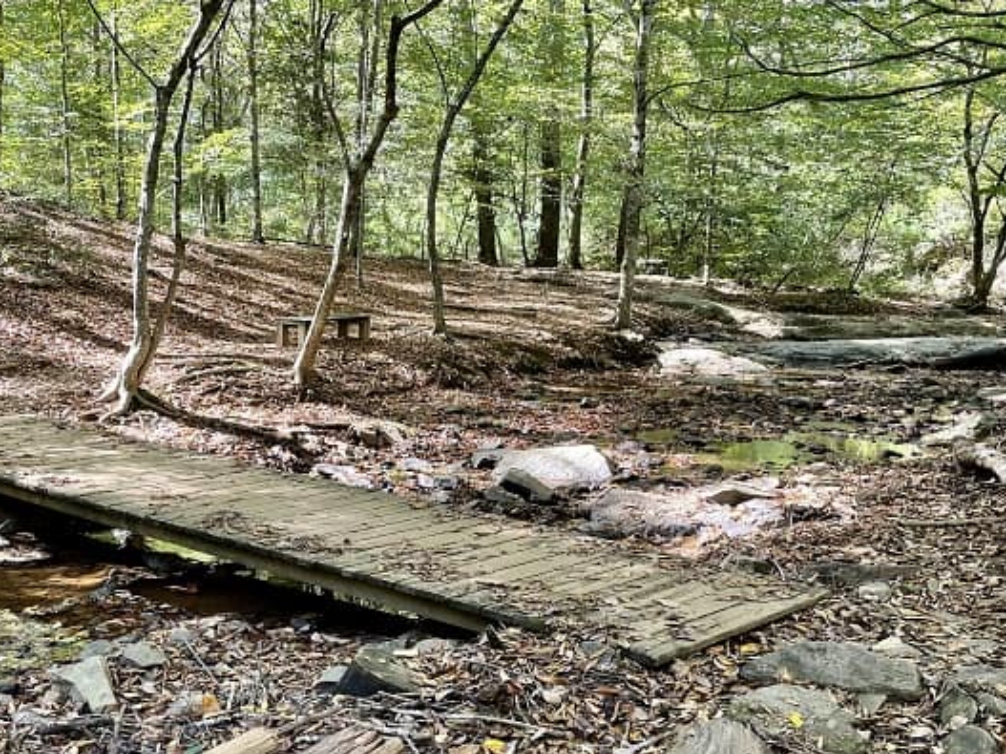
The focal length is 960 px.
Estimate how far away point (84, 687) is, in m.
4.346
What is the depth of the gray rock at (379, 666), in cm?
391.6
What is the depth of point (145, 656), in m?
4.820
